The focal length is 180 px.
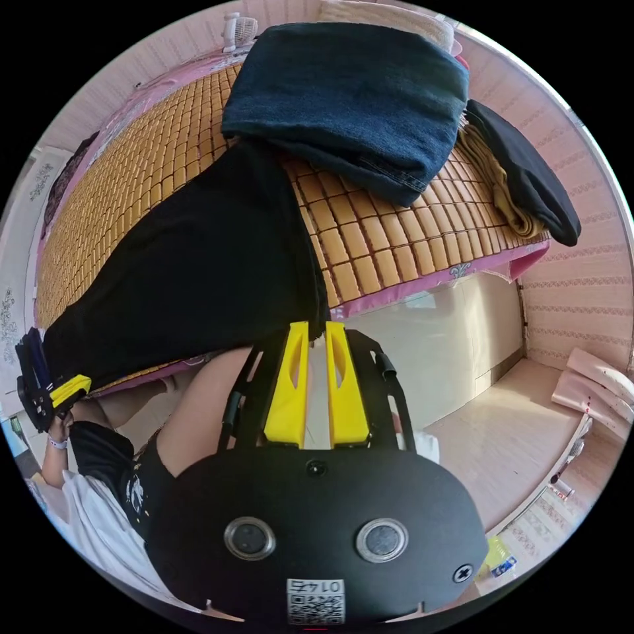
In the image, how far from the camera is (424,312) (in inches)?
30.94

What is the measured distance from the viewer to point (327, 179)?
19.2cm

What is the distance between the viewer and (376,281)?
0.202 m

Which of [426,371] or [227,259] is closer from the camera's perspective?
[227,259]

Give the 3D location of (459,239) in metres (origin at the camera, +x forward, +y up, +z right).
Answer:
(0.196, 0.115, 0.198)

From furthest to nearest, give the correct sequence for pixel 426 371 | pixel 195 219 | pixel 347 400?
pixel 426 371 > pixel 195 219 > pixel 347 400

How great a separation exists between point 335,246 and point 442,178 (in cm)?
21.5

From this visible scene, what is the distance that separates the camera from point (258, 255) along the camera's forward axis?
0.199 metres

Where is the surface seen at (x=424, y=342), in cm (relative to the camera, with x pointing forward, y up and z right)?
(78.7, -9.3, 50.6)

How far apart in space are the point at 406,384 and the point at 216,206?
0.936 metres

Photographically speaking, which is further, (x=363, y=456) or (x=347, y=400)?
(x=347, y=400)

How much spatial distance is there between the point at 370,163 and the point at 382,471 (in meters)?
0.246

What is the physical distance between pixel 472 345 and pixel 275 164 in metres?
1.139

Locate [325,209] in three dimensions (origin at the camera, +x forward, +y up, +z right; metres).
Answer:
(0.195, 0.133, 0.010)

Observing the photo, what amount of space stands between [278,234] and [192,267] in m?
0.115

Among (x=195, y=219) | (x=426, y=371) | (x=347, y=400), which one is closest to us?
(x=347, y=400)

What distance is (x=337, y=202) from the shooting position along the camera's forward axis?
0.637 feet

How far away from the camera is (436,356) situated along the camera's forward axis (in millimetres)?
790

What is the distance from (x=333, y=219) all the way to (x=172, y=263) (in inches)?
8.34

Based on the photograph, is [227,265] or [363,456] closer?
[363,456]

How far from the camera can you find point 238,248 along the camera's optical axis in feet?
0.645

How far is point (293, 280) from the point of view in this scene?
0.667 ft

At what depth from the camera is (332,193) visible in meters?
0.194
